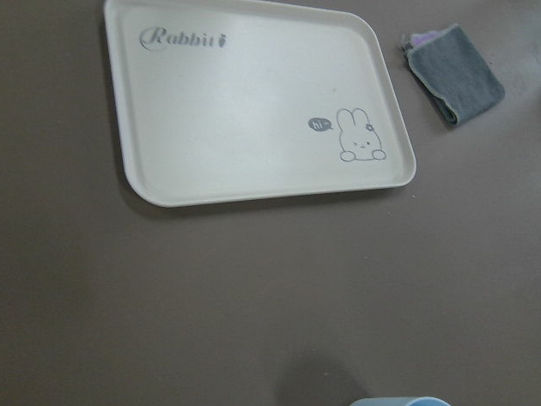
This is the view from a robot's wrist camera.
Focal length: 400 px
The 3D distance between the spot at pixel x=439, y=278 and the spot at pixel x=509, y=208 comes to 16 cm.
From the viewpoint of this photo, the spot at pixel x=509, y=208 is 50 cm away.
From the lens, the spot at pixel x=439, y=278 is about 42 cm away.
